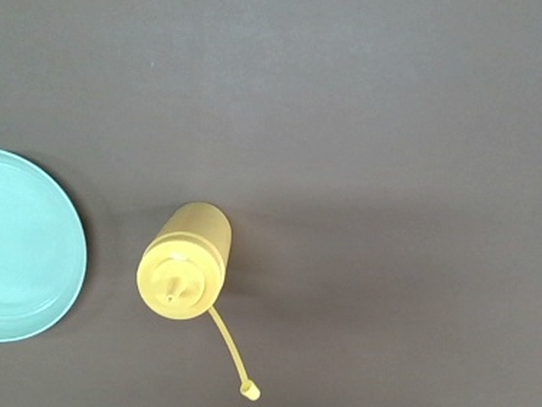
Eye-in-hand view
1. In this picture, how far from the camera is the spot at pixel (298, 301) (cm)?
57.7cm
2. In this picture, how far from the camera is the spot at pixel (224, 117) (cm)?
54.7cm
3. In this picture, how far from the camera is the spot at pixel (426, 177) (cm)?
55.5cm
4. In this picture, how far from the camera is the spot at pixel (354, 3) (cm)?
53.0cm
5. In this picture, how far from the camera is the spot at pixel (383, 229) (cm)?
56.3cm
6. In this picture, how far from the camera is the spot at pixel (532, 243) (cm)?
56.5cm
